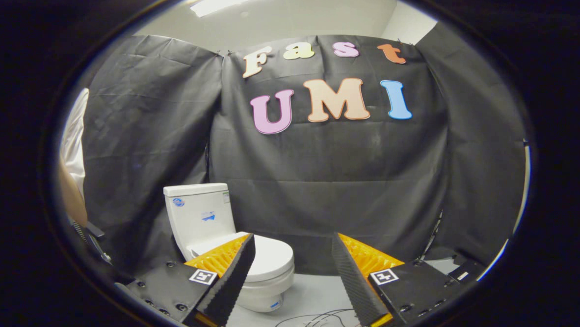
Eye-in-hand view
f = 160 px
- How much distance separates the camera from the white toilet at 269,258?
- The white toilet at 269,258 has a depth from the camera of 18.9 inches.
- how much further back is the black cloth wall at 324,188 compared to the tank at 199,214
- The extra depth of the black cloth wall at 324,188 over the tank at 199,214 is 6.5 inches.
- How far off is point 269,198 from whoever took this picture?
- Looking through the camera, point 269,198 is about 36.0 inches away.
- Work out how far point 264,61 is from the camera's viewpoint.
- The distance between the lens and point 264,61 is 36.6 inches.
